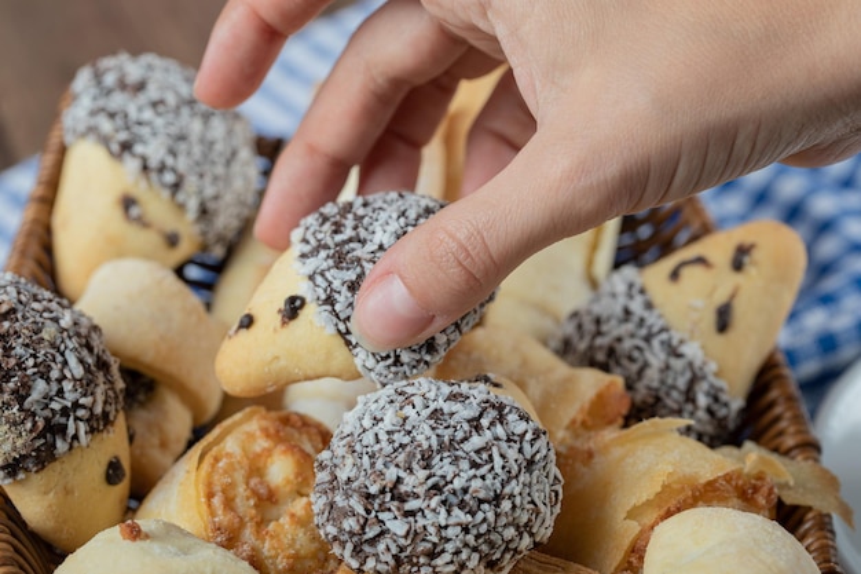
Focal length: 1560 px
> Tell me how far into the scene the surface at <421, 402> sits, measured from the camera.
Approximately 31.9 cm.
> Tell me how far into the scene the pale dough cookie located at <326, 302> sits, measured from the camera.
Approximately 33.9 cm.
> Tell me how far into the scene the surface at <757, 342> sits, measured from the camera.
Approximately 40.5 cm.
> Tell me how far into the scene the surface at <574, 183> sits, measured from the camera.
Approximately 30.5 cm.
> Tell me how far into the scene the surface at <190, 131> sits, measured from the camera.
Approximately 43.8 cm.
